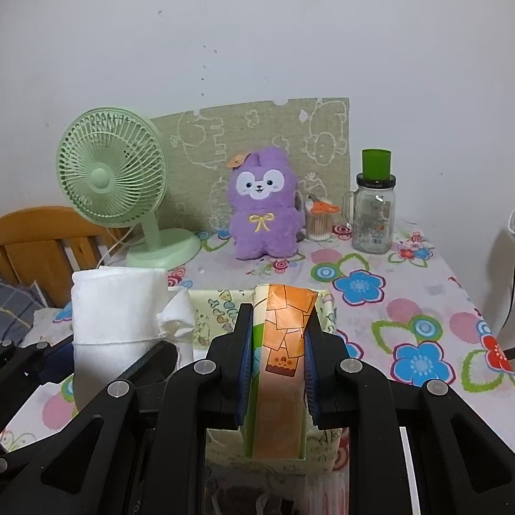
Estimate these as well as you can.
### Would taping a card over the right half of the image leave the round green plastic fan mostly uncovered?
yes

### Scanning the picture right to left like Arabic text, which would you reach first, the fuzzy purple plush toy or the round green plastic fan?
the fuzzy purple plush toy

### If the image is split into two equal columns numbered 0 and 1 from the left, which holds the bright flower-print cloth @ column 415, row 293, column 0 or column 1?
column 1

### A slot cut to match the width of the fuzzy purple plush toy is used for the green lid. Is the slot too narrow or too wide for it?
too wide

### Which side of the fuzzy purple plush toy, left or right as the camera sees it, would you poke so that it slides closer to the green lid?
left

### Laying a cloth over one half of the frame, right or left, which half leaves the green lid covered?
right

